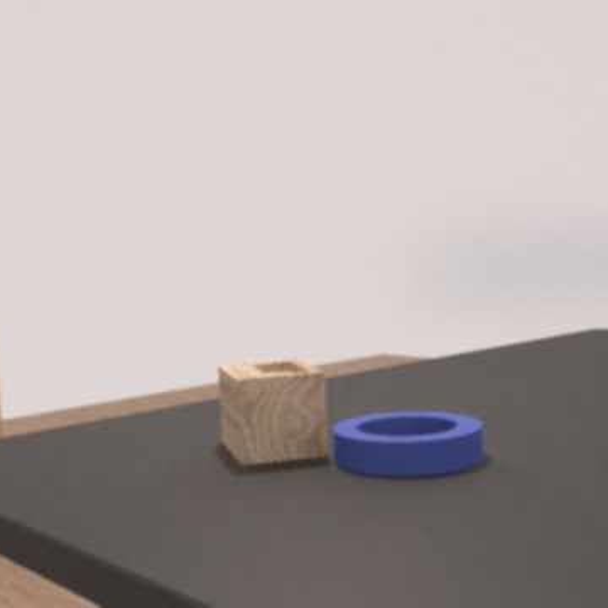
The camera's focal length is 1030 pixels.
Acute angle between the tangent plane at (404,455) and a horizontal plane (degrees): 90
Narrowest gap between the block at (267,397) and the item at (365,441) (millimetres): 6
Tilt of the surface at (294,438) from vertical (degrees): 0
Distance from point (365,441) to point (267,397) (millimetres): 90
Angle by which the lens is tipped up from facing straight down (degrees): 86
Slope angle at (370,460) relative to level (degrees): 90
